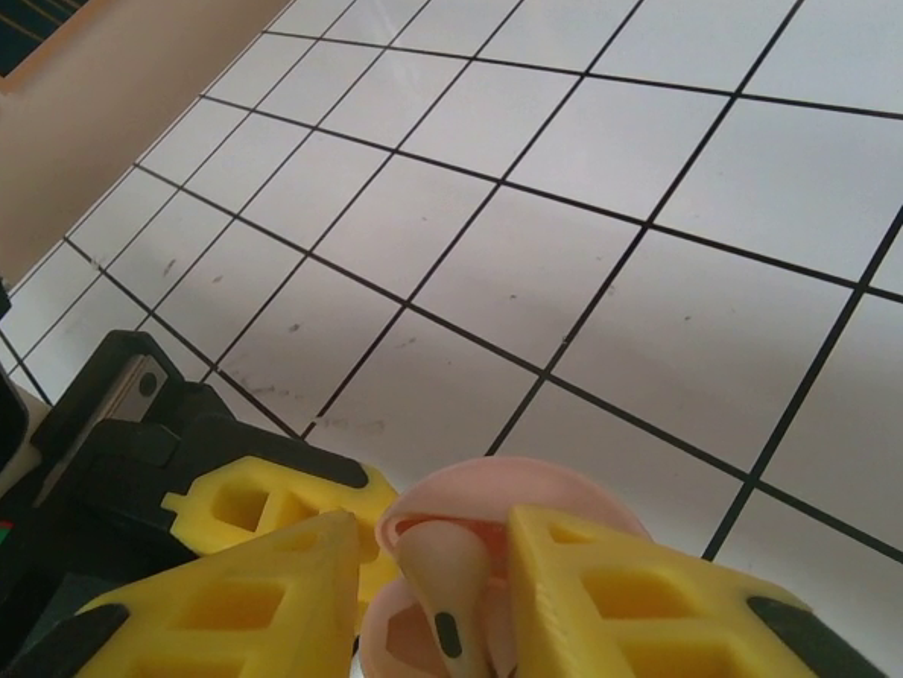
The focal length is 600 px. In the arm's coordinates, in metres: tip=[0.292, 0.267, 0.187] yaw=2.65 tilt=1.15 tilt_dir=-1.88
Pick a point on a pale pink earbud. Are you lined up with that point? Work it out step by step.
Pale pink earbud: at (440, 601)
Spot straight below the gripper: (429, 541)
Error right in the picture ≈ 0.001 m
Error up in the picture ≈ -0.008 m
Picture right, in the arm's axes = (cos(yaw), sin(yaw)) = (cos(2.65), sin(2.65)) = (-0.882, 0.472)
Picture up, in the arm's axes = (-sin(yaw), cos(yaw)) = (-0.472, -0.882)
Move = error right × picture right + error up × picture up = 0.001 × (-0.882, 0.472) + (-0.008) × (-0.472, -0.882) = (0.003, 0.008) m
New position = tip + move = (0.292, 0.267) + (0.003, 0.008) = (0.295, 0.275) m
Distance to move = √(0.003² + 0.008²) = 0.009 m
Lined up (within 0.02 m)? 0.009 < 0.02, so yes
